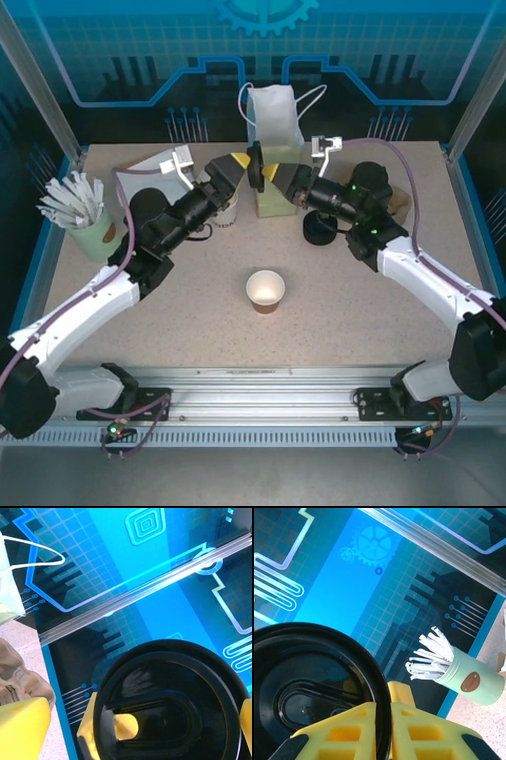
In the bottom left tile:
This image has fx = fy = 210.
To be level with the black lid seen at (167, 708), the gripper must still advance 13 mm.
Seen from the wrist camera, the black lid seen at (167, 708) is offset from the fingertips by 13 mm to the right.
